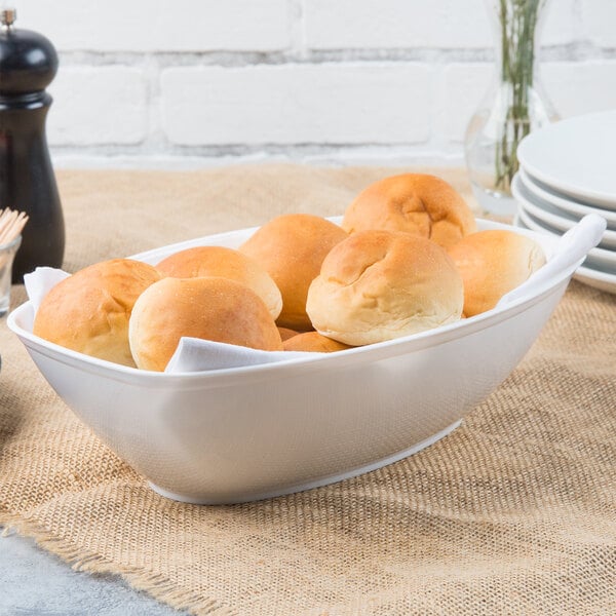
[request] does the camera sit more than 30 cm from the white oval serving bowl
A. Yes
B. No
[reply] A
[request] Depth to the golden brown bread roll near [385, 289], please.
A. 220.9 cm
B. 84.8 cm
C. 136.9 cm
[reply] B
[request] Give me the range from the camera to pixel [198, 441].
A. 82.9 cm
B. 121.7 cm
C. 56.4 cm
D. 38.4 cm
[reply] A
